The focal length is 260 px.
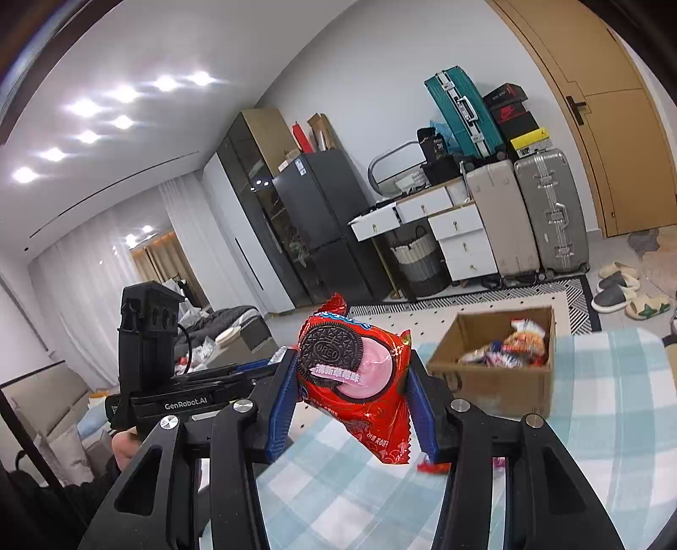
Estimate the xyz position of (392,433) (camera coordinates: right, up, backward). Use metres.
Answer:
(0.020, -0.067, -0.111)

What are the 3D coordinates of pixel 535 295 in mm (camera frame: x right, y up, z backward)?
(1170, -19, -1347)

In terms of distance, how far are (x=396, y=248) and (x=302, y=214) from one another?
1.063 meters

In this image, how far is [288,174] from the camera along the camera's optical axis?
2.411 m

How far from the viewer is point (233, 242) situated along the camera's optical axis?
12.280ft

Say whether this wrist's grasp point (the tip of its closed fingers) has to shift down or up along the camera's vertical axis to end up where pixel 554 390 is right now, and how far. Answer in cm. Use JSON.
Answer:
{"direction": "down", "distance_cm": 13.5}

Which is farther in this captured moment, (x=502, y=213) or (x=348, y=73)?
(x=348, y=73)

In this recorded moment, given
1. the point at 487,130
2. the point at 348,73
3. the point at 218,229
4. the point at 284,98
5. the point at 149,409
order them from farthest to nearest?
the point at 218,229
the point at 284,98
the point at 348,73
the point at 487,130
the point at 149,409

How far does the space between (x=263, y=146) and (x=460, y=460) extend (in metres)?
3.194

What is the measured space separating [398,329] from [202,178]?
3880mm

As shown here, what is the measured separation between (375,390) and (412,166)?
93.95 inches

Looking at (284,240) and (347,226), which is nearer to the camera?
(347,226)

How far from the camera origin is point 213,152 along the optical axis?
3160 mm

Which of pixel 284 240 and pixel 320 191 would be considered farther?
pixel 284 240

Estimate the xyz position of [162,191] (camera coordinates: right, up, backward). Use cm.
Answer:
(-296.2, 160.4, -306.6)

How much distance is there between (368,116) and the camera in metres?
2.156

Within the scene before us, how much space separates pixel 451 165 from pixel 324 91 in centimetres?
175.8

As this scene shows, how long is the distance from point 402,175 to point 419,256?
31.12 inches

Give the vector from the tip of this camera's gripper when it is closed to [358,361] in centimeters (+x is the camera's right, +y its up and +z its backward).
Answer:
(0.2, 0.6, 1.5)

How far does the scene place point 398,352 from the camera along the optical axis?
113 millimetres

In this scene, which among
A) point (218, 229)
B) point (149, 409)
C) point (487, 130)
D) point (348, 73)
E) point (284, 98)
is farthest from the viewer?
point (218, 229)

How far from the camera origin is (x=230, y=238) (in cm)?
373.7

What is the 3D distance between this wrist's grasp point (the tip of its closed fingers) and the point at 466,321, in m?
0.457

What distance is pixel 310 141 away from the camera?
257.2 cm

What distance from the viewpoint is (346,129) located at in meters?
2.350

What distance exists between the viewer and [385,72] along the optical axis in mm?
1800

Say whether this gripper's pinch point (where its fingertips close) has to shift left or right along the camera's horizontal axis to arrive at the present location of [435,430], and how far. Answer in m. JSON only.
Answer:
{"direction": "right", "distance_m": 0.025}
